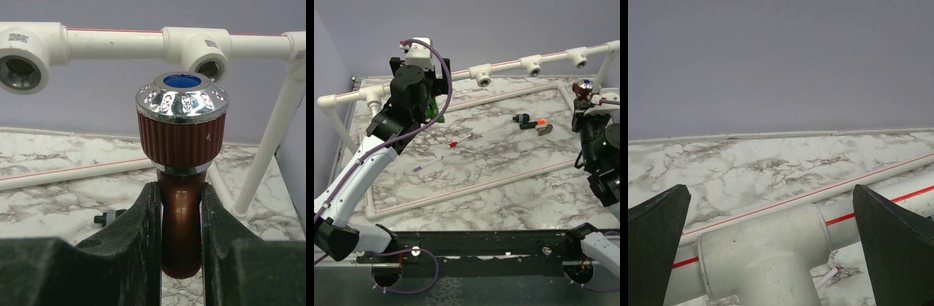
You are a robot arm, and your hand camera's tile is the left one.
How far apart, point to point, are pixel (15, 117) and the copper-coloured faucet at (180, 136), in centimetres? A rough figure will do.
71
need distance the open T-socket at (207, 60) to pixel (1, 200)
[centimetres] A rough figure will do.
52
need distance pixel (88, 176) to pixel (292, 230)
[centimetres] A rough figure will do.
46
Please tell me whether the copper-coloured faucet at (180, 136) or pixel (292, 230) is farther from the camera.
pixel (292, 230)
